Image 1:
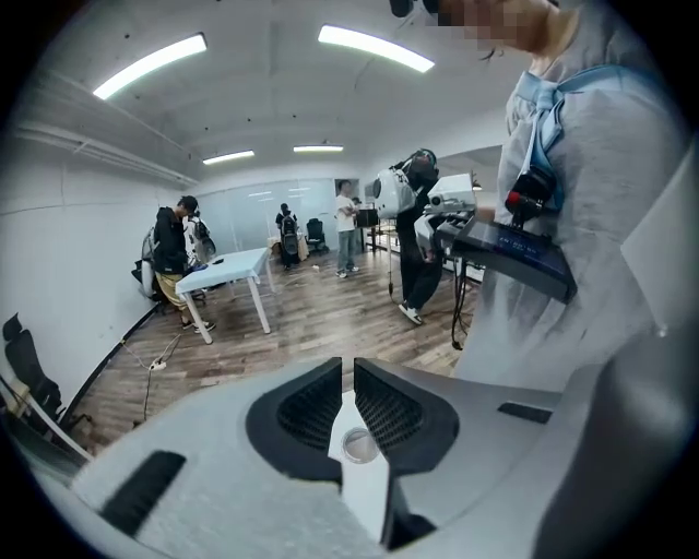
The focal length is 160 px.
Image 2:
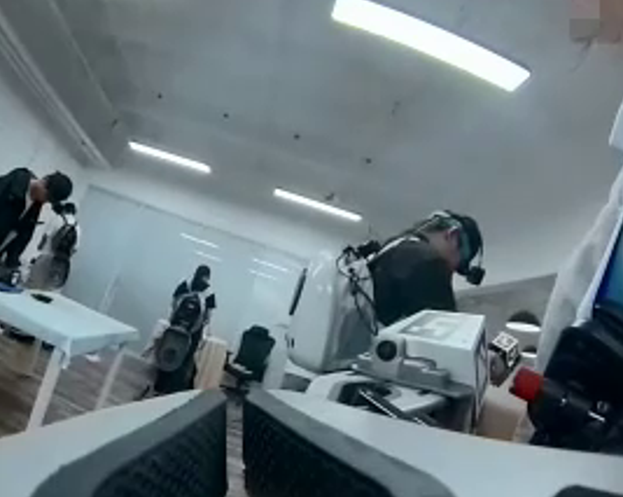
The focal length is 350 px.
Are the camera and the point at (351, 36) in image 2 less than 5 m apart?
yes
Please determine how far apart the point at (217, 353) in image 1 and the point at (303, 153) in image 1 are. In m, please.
5.19
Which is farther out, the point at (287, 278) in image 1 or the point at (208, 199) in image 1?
point at (208, 199) in image 1
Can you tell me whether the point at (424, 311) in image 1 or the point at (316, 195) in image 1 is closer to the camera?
point at (424, 311) in image 1
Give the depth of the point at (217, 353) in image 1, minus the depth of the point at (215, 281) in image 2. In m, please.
-3.87
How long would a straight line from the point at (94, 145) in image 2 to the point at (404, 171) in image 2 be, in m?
4.34
